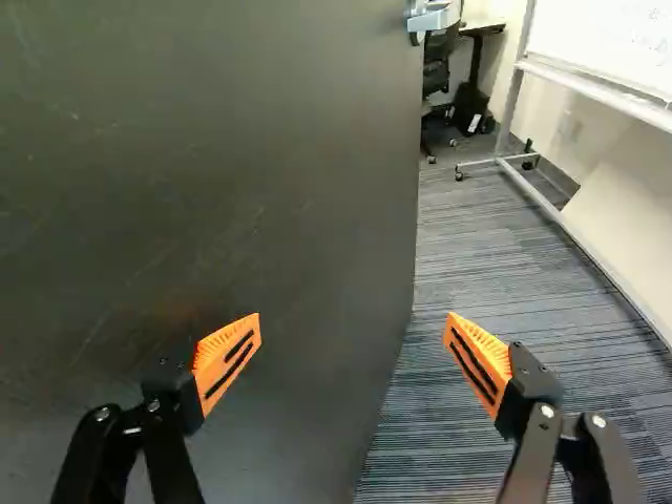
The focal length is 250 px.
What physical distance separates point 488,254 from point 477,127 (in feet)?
5.55

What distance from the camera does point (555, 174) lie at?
5.260 feet

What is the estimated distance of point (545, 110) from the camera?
64.26 inches

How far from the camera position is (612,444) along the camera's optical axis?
0.09 metres

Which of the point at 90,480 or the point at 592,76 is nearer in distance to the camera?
the point at 90,480

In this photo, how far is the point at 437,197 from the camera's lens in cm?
173.9

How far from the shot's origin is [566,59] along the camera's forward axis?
1052 mm

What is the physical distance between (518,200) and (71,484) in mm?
1973

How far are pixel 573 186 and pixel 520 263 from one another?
0.71m

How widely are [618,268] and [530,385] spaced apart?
4.574 feet

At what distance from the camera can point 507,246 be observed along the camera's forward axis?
1333 millimetres

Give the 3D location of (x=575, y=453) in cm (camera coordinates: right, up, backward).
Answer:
(9.5, -7.8, -9.8)

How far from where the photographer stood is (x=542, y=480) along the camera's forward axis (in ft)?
0.25

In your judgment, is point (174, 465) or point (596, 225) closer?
point (174, 465)

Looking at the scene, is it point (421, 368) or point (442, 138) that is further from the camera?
point (442, 138)

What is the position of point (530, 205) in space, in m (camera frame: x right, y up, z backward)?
(1.139, 0.356, -1.522)

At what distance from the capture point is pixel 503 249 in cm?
132.3

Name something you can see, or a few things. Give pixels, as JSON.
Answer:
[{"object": "lever handle", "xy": [428, 18]}]
